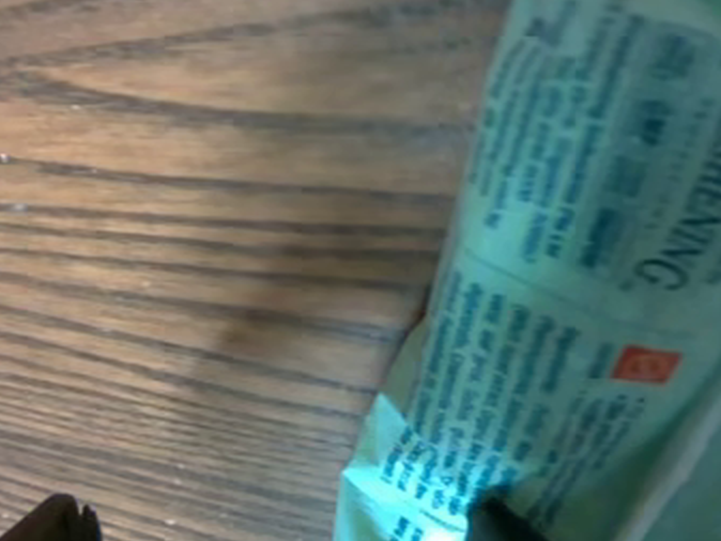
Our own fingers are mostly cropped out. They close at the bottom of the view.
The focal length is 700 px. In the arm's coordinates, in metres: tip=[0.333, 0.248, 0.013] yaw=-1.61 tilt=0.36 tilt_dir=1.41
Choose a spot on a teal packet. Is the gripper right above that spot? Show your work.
Teal packet: pixel (713, 261)
Going straight down, the gripper lands at: (344, 445)
Gap right in the image ~ 0.044 m
Gap up in the image ~ 0.043 m
Image right, in the arm's axes = (cos(yaw), sin(yaw)) = (cos(-1.61), sin(-1.61)) = (-0.039, -0.999)
Image up, in the arm's axes = (-sin(yaw), cos(yaw)) = (0.999, -0.039)
Move = gap right * image right + gap up * image up = 0.044 * (-0.039, -0.999) + 0.043 * (0.999, -0.039) = (0.041, -0.046) m
Target = tip + move = (0.333, 0.248) + (0.041, -0.046) = (0.374, 0.202) m
Distance to move = sqrt(0.041**2 + (-0.046)**2) = 0.062 m
Lined up (within 0.02 m)? 0.062 >= 0.02, so no
